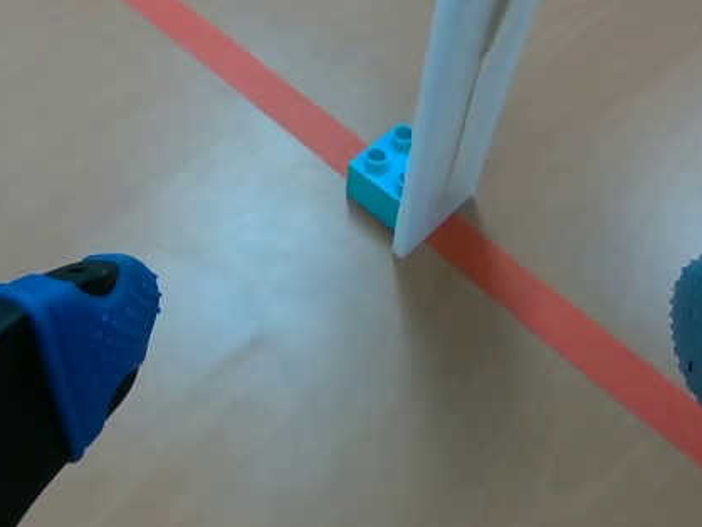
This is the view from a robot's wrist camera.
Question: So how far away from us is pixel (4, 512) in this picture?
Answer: 3.2in

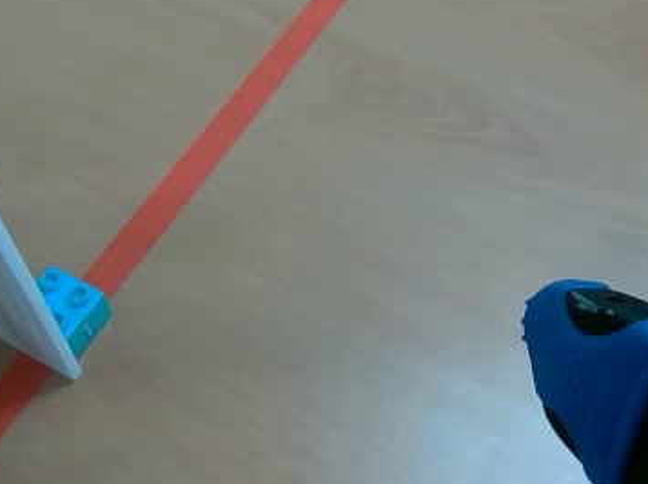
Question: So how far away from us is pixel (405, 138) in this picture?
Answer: 16.2in

